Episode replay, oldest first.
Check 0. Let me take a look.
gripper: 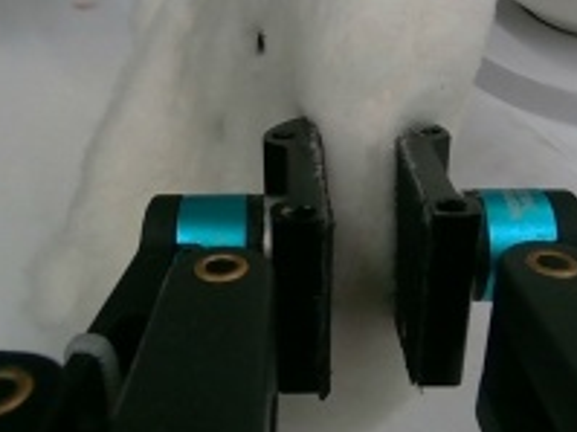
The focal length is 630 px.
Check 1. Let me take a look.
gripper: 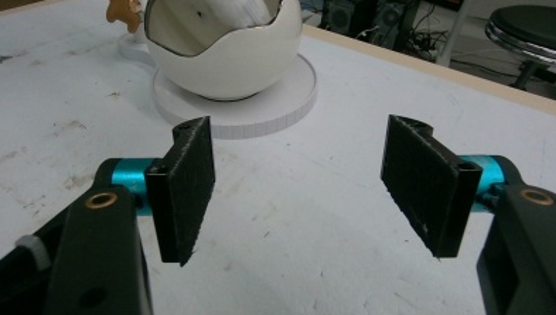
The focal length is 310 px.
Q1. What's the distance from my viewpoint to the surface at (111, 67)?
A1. 13.6 in

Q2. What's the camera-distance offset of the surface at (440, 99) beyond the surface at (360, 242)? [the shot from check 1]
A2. 4.7 in

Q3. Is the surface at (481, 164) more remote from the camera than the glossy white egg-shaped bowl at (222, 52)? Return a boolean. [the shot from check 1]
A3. false

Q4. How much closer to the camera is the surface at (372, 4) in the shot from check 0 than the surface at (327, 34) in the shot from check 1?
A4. 13.0 in

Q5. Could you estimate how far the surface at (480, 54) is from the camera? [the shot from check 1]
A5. 71.4 in

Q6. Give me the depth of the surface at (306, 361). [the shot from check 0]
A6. 3.6 in

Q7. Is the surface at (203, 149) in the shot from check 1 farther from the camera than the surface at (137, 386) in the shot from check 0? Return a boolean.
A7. true

